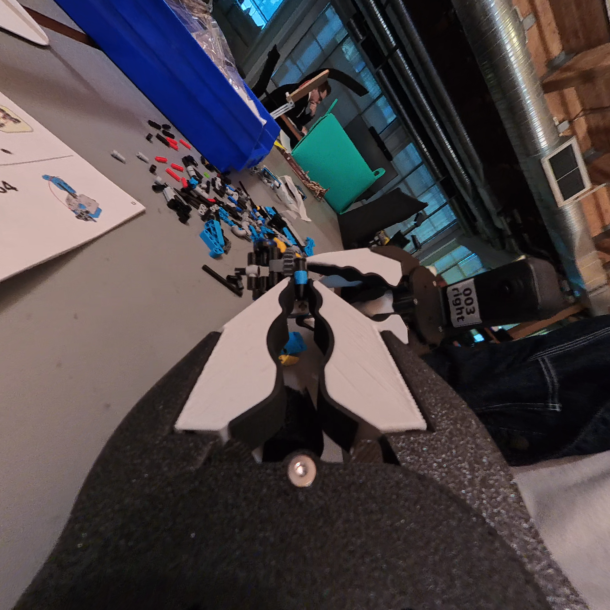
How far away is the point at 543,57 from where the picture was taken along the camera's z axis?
9.531 ft

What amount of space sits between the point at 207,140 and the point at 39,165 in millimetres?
267

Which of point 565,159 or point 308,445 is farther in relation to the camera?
point 565,159

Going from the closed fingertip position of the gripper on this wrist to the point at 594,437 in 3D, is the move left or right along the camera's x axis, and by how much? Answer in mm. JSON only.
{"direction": "right", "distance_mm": 304}

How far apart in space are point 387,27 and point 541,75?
248.4cm

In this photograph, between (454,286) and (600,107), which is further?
(600,107)

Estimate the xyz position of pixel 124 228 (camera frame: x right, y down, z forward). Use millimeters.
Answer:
(-142, -60, 201)

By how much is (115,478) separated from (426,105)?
19.246 ft

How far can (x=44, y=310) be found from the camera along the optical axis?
0.428 ft

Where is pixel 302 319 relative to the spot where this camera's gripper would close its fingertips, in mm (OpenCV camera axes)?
(-2, 24, 8)

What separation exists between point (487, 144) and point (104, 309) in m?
5.482

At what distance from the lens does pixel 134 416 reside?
6.5cm

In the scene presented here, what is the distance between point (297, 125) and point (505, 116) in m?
2.465

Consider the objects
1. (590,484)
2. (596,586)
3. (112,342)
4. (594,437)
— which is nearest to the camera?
(112,342)

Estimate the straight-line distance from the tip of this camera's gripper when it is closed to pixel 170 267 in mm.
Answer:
130

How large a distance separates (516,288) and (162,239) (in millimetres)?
286

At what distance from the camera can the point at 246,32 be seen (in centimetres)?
471.2

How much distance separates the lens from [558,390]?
11.85 inches

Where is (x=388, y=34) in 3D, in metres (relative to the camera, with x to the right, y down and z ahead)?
(1.333, -4.329, 4.091)

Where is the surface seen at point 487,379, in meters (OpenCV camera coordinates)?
(0.246, 0.101, 0.345)

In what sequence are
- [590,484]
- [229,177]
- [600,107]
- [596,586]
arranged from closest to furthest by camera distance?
[596,586]
[590,484]
[229,177]
[600,107]

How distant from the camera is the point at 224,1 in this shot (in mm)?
4413

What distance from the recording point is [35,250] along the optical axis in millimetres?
134

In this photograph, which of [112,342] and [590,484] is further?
[590,484]

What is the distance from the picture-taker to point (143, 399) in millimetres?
70

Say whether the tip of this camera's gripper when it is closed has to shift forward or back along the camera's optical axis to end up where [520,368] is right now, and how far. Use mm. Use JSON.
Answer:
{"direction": "forward", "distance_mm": 181}

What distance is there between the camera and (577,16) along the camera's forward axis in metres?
2.531
